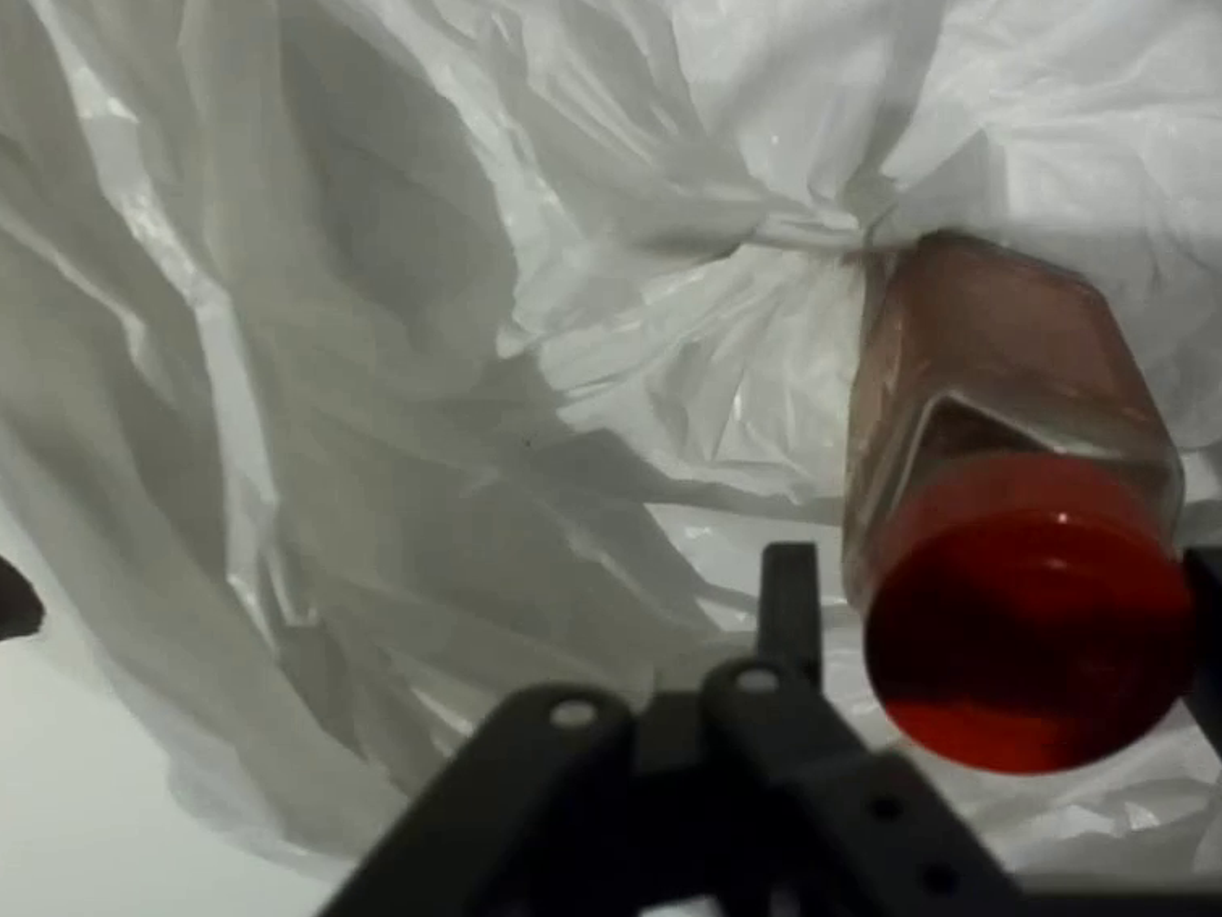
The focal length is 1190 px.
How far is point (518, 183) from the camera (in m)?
0.210
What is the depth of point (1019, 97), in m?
0.218
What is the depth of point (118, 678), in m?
0.170
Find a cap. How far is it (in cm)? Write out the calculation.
Pixel: (1030, 594)
Opposite edges: (868, 613), (1192, 613)
Size in pixels = 1192 - 868 = 324 px
Actual size ≈ 4.1 cm
Depth = focal length * actual size / size in pixels = 1190 * 4.1 / 324 = 15.1 cm
